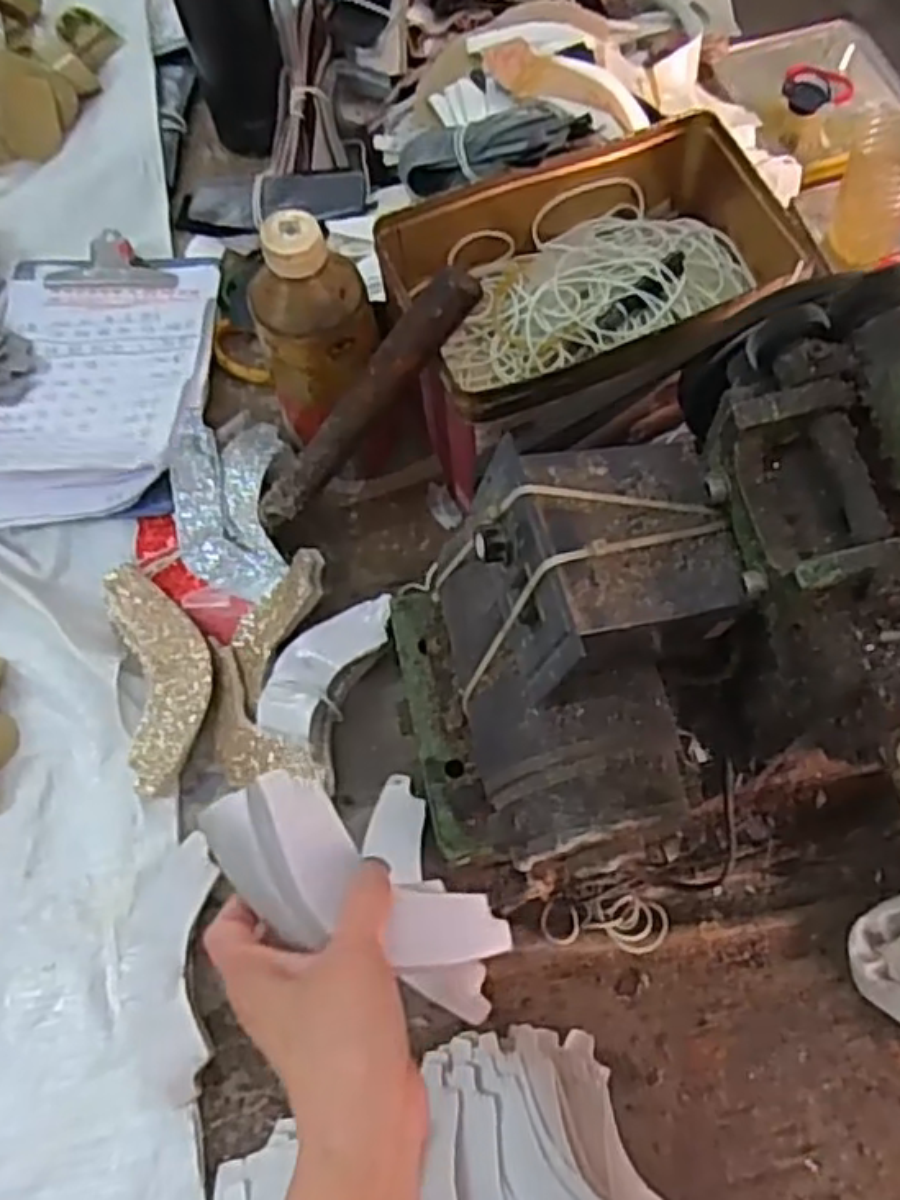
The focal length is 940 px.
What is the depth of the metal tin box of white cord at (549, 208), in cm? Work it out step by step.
Edge pixels: (429, 441), (797, 210)
Actual size ≈ 26.1 cm
Apparent size = sqrt((797 - 429)^2 + (441 - 210)^2) = 434 px
Depth = focal length * actual size / apparent size = 940 * 26.1 / 434 = 56.5 cm
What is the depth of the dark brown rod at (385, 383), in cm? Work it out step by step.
Edge pixels: (468, 272), (266, 527)
Actual size ≈ 17.8 cm
Apparent size = sqrt((468 - 266)^2 + (527 - 272)^2) = 325 px
Depth = focal length * actual size / apparent size = 940 * 17.8 / 325 = 51.5 cm
